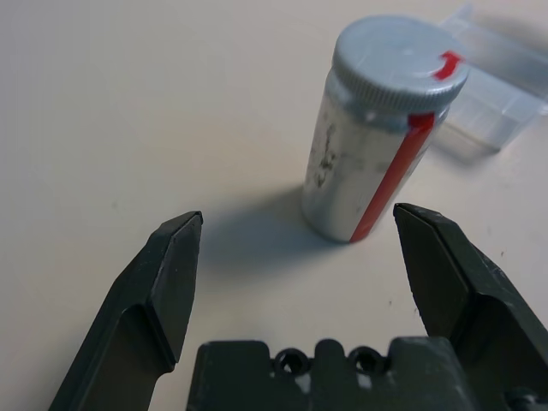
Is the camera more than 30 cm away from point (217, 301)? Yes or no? No.
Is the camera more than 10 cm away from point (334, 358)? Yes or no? No.
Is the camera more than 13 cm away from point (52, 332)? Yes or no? Yes.
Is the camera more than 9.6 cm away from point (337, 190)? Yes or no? Yes.
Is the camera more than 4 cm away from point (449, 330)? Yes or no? Yes.
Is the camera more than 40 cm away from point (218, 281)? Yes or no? No.
